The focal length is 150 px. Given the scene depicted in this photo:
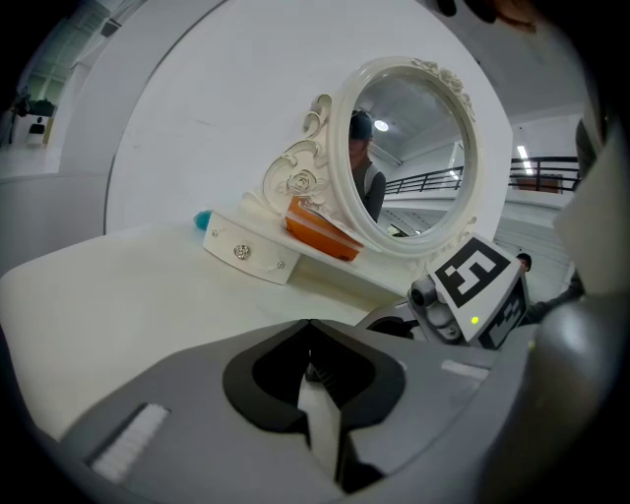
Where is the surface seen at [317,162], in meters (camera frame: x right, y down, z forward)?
(0.015, -0.194, 0.305)

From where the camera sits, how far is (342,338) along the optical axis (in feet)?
0.245

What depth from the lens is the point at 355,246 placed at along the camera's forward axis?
0.852 feet

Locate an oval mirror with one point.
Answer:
[408, 158]

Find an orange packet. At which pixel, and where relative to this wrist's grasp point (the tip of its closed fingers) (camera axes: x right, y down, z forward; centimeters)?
[320,227], offset (0.7, -8.8, 12.3)

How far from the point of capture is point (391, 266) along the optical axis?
39.1 centimetres

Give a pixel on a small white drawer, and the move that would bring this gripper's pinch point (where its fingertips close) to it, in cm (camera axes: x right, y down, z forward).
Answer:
(250, 255), offset (-10.7, -4.4, 12.3)

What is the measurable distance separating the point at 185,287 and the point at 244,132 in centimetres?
35.1

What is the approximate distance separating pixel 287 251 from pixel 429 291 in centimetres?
19.8

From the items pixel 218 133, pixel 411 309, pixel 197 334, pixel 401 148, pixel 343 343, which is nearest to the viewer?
pixel 343 343

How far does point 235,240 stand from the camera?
22.6 centimetres

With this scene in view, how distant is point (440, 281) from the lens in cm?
10.6

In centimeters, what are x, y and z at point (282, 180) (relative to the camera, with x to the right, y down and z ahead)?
(-6.3, -15.1, 30.5)

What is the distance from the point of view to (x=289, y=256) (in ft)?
0.804

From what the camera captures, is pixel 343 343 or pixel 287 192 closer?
pixel 343 343

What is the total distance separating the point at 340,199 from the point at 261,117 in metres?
0.273

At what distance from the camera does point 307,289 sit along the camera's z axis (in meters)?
0.296

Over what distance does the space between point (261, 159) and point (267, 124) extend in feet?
0.293

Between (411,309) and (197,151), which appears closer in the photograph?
(411,309)

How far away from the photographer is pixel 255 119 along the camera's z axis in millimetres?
273
